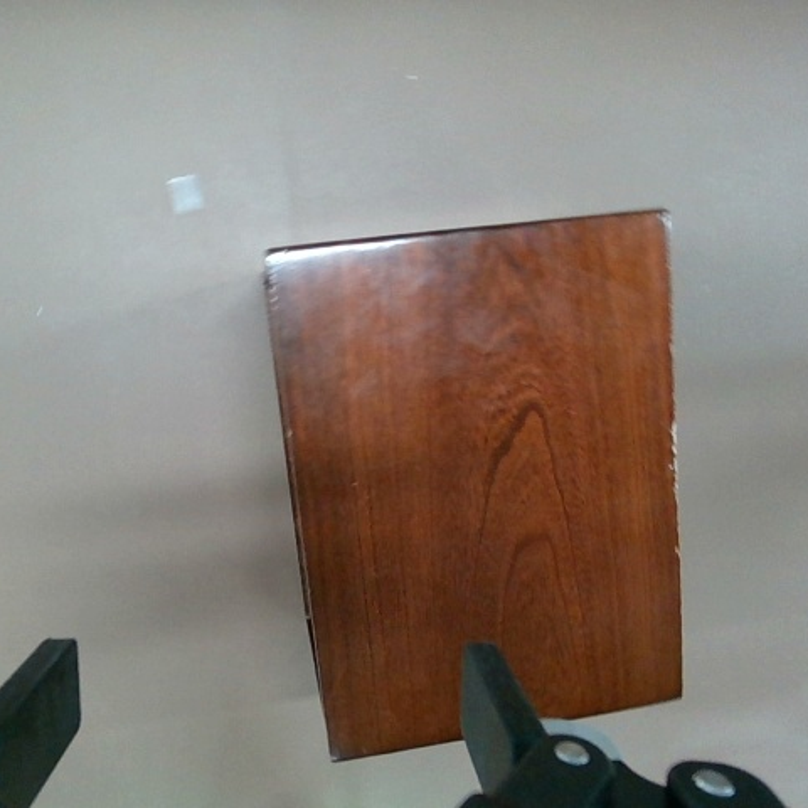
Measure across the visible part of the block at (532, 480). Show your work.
Real size: about 25.6 cm
Endpoints: (293, 505), (673, 466)
Size in pixels = sqrt((673 - 293)^2 + (505 - 466)^2) = 382 px
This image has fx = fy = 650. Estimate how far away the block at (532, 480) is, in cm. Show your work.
Depth = focal length * real size / size in pixels = 650 * 25.6 / 382 = 43.6 cm
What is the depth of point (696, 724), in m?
0.703
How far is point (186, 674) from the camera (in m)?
0.639
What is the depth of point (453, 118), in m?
0.594
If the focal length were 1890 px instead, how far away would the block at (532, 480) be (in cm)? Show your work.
Depth = focal length * real size / size in pixels = 1890 * 25.6 / 382 = 126.7 cm
